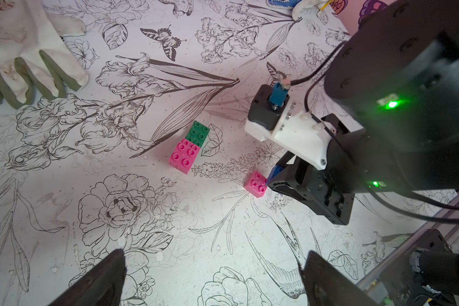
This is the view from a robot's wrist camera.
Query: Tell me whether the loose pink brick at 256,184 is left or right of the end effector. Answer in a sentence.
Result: To reach the loose pink brick at 256,184, the hand has to go right.
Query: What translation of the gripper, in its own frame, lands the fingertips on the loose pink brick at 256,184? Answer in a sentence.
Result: In gripper coordinates, the offset from the fingertips to the loose pink brick at 256,184 is 69mm right, 88mm down and 193mm forward.
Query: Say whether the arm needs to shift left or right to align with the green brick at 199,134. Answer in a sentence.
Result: To bring the tool in line with the green brick at 199,134, nudge it left.
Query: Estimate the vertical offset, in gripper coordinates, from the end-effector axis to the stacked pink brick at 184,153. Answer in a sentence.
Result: The TCP, moving up or down in the gripper's own frame to center on the stacked pink brick at 184,153, needs to go 22mm down.
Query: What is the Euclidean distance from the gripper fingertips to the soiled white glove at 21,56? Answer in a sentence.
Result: The distance separating the soiled white glove at 21,56 from the fingertips is 414mm.
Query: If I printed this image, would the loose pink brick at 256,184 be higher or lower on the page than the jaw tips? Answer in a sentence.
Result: The loose pink brick at 256,184 is higher in the image.
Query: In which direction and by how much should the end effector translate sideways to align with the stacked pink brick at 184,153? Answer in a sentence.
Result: In the left-right direction, the stacked pink brick at 184,153 is displaced from the claw by 43mm left.
